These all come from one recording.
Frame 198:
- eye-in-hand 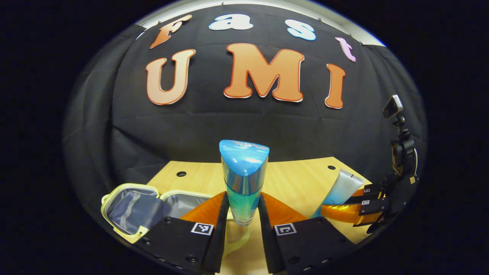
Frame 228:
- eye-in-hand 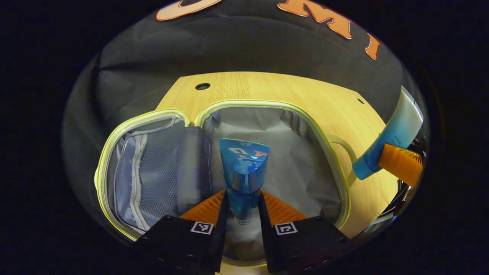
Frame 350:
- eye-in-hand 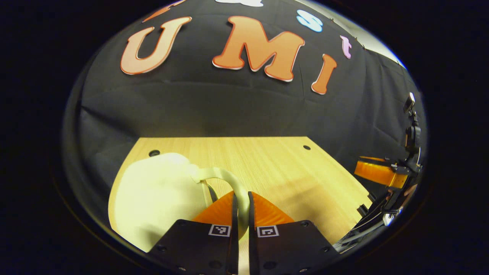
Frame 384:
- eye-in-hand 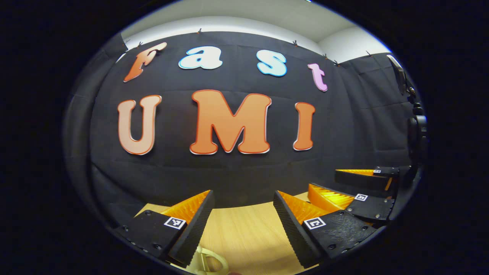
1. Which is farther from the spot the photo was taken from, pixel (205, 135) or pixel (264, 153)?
pixel (264, 153)
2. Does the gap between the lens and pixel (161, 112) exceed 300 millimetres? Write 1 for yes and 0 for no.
1
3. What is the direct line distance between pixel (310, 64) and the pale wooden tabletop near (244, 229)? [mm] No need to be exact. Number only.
1216
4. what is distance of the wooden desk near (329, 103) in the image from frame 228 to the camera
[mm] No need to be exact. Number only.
410
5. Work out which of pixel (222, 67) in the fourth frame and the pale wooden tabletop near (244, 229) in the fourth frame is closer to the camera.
pale wooden tabletop near (244, 229) in the fourth frame
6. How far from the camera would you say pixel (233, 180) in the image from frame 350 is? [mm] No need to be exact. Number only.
132
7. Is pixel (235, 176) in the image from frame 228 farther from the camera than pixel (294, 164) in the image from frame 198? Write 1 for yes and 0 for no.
0
